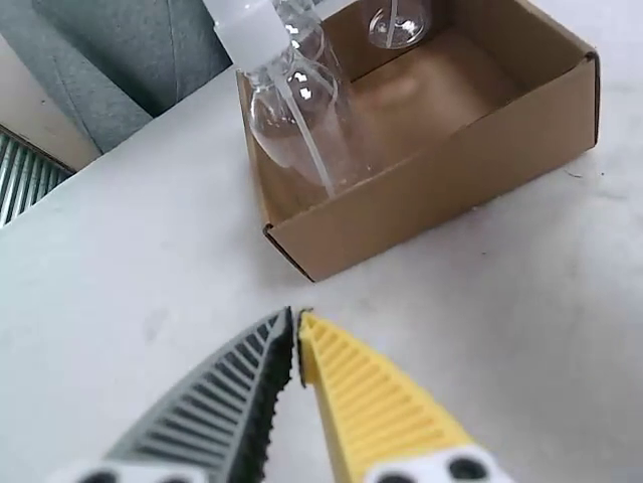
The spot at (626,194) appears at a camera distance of 200 millimeters.
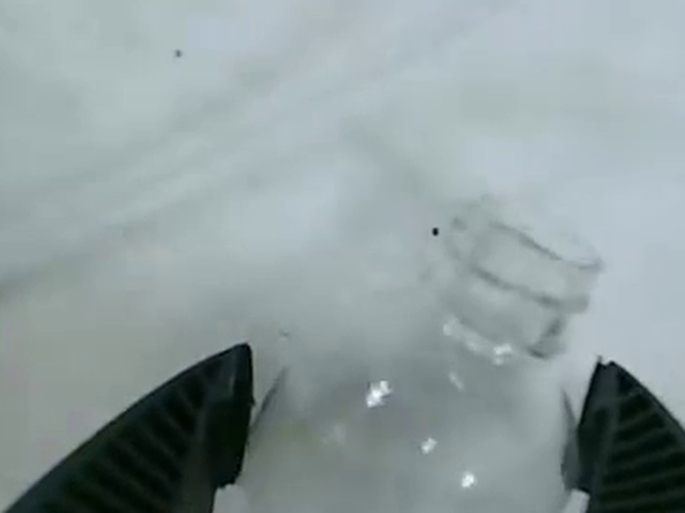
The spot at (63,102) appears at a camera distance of 136 millimeters.
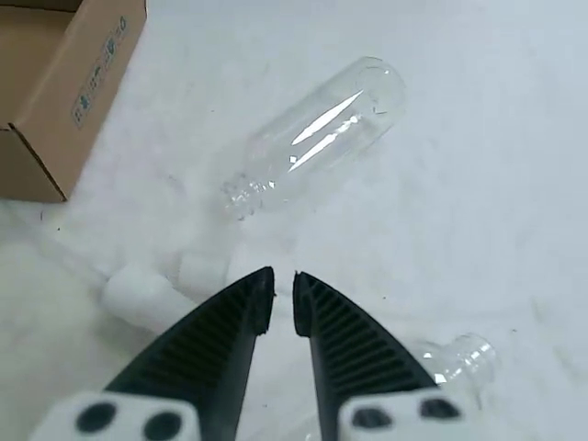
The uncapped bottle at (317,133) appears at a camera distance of 242 millimeters.
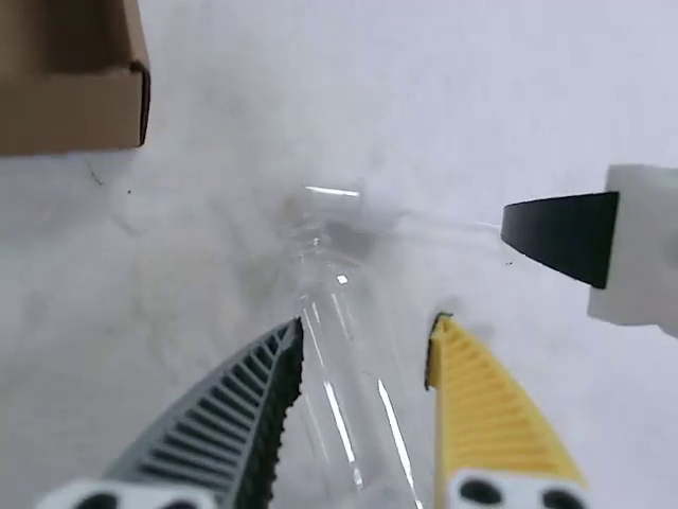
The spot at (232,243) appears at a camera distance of 212 millimeters.
